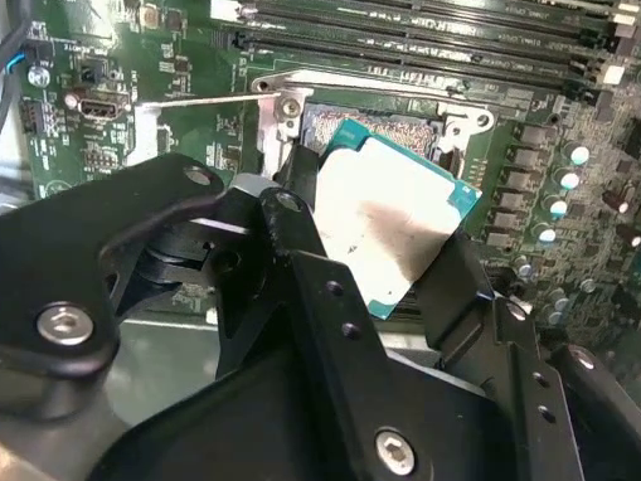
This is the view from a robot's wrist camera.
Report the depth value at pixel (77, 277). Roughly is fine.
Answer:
roughly 3 inches
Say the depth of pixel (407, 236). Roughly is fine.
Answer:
roughly 6 inches
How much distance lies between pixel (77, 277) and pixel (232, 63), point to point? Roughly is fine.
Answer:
roughly 6 inches
